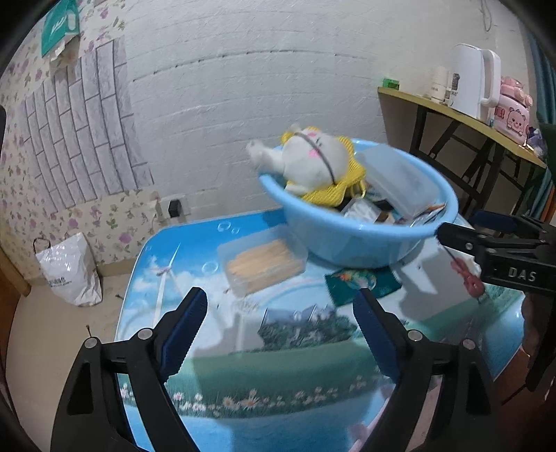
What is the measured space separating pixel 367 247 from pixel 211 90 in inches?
25.75

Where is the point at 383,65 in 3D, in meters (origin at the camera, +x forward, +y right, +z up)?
(0.562, 0.403, 0.645)

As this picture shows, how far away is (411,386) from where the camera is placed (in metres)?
0.043

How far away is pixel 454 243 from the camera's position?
0.124 metres

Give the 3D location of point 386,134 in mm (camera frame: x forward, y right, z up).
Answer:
(773, 463, 425)

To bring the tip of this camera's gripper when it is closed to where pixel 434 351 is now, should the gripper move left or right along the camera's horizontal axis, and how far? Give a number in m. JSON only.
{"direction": "right", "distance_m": 0.058}

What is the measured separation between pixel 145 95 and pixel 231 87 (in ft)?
0.945

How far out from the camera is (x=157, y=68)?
0.434m

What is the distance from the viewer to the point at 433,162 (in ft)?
2.091

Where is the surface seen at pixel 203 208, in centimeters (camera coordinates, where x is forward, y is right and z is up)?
(82.0, -30.6, 9.5)

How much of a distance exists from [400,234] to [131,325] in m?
0.289

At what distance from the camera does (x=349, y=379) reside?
0.147m

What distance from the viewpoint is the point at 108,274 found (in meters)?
0.885

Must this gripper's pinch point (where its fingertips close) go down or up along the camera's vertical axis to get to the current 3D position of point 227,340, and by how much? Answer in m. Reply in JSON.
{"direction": "down", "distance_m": 0.070}

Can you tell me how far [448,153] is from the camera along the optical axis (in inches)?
24.89

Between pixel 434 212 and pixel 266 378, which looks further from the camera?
pixel 434 212

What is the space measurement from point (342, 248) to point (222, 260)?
0.447ft

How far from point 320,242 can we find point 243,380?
155 millimetres

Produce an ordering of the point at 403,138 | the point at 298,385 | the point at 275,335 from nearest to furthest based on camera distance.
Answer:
the point at 298,385
the point at 275,335
the point at 403,138

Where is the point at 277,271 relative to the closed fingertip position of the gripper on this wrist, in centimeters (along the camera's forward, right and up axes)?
(9.9, -0.2, -0.8)

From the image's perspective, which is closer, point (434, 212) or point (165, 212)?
point (434, 212)

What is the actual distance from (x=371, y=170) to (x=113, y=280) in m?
1.242

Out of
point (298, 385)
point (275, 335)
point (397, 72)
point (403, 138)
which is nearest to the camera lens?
point (298, 385)

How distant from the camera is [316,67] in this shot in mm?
556

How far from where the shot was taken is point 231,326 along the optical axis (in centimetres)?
19.5

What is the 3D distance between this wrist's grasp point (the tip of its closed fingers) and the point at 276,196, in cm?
9.0

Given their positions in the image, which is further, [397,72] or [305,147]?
[397,72]
